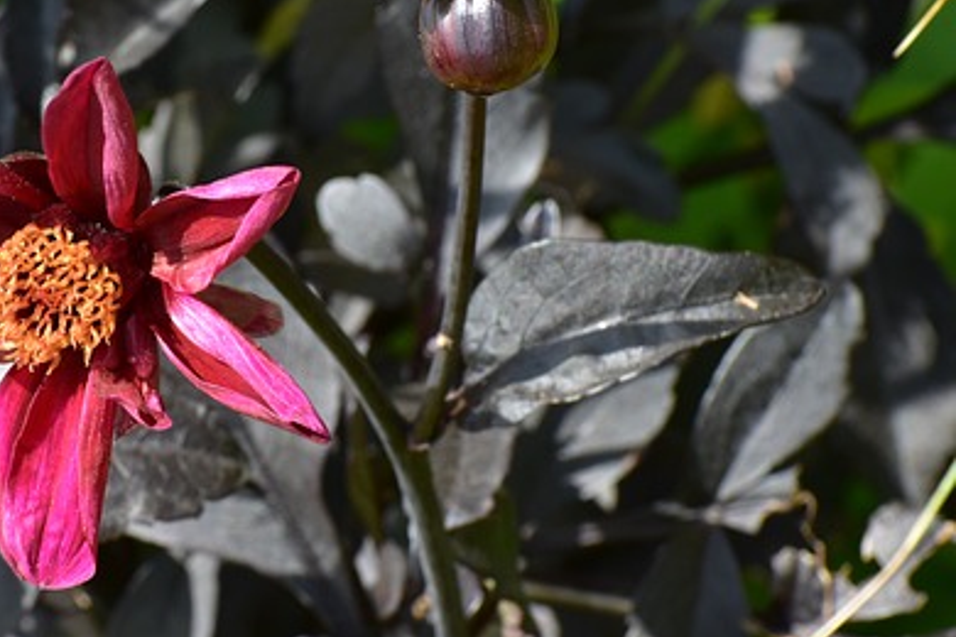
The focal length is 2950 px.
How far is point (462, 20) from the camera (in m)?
0.38
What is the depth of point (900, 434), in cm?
55.2
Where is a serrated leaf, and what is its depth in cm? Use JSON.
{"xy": [611, 317], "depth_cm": 41.4}
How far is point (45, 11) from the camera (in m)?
0.51
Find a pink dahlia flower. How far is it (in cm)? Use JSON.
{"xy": [47, 305], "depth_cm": 41.0}
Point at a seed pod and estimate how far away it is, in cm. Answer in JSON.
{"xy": [484, 11], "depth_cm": 37.5}
